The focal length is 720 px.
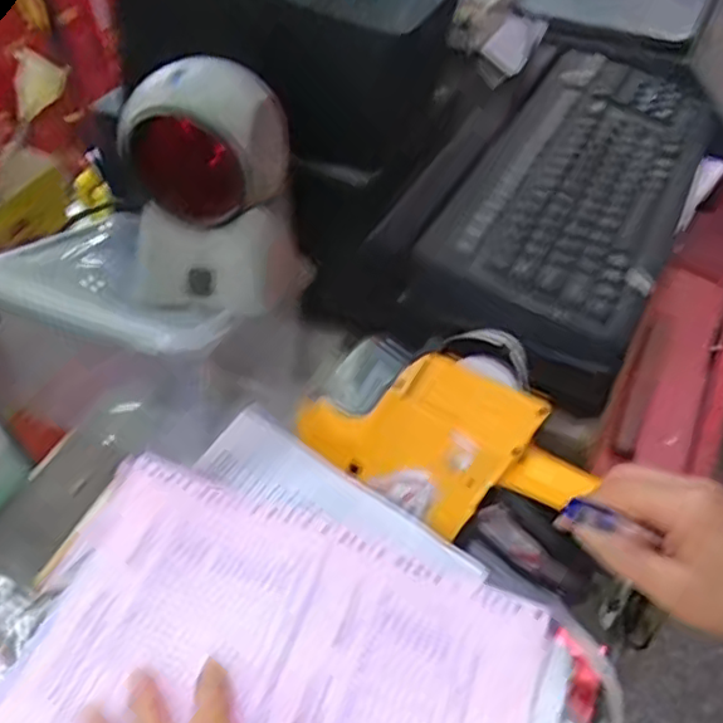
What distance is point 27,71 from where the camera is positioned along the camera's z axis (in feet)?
1.593

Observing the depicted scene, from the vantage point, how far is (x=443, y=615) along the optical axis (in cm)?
42.9

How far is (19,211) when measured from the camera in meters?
0.541

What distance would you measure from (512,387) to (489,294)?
6.6cm

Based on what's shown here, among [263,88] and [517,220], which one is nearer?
[263,88]

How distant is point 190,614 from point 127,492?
95 millimetres

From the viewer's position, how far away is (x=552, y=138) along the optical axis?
1.988ft

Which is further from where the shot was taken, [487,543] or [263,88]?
[487,543]

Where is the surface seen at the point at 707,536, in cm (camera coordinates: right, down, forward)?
(17.4, 8.8, 36.1)

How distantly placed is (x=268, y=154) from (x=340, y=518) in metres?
0.231

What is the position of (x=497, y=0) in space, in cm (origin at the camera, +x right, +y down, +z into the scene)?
(12.1, -32.2, 64.1)

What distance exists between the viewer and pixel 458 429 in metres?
0.503

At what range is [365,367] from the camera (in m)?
0.512

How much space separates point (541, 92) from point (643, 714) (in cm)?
106.3

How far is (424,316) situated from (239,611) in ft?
0.799

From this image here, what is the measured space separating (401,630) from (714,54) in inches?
38.54

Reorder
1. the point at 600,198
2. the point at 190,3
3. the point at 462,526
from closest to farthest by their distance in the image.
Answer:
the point at 190,3, the point at 462,526, the point at 600,198

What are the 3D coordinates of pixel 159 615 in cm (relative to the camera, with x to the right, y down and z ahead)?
(-12.0, 15.1, 42.6)

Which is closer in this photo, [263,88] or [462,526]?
[263,88]

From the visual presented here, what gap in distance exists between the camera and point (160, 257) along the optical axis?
46.0cm

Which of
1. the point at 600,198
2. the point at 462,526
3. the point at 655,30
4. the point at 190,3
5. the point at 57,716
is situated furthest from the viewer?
the point at 655,30

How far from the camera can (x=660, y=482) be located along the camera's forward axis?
37.8cm

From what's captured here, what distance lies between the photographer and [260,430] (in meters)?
0.488
